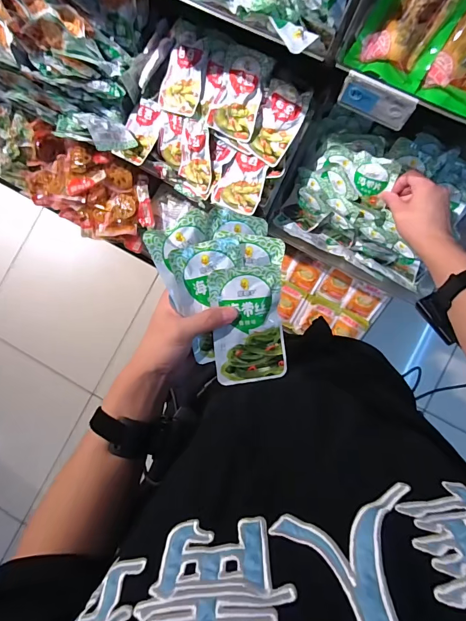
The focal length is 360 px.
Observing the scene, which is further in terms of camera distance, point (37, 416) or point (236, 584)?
point (37, 416)

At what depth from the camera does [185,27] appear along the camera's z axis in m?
0.509

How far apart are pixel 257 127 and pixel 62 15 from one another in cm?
34.0

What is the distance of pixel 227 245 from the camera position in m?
0.360

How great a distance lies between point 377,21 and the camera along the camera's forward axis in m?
0.361

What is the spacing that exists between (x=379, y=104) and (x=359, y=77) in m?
0.038

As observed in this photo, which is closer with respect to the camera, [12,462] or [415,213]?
[415,213]

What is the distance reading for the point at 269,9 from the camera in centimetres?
35.6

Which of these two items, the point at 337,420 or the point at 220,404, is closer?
the point at 337,420

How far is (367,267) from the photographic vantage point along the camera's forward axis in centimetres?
63.7

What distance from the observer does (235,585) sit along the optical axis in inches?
8.14

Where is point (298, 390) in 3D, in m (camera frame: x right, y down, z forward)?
(0.066, 0.078, 0.367)

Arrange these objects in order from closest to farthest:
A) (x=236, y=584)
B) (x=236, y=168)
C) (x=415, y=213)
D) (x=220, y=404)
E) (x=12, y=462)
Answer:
(x=236, y=584) → (x=220, y=404) → (x=415, y=213) → (x=236, y=168) → (x=12, y=462)

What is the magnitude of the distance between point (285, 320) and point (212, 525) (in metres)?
0.663

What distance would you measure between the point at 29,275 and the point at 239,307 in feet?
5.398

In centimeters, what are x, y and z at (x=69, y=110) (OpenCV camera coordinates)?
(-28.0, -34.4, 60.0)

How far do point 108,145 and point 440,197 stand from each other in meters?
0.501

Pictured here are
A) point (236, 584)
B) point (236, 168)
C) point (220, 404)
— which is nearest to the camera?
point (236, 584)

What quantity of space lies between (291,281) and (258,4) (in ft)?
1.807

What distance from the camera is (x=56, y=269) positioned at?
1.741m

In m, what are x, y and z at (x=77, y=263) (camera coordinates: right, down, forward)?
(-0.755, -0.233, 1.766)

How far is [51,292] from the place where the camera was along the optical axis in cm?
177.2

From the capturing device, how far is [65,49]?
0.543 metres
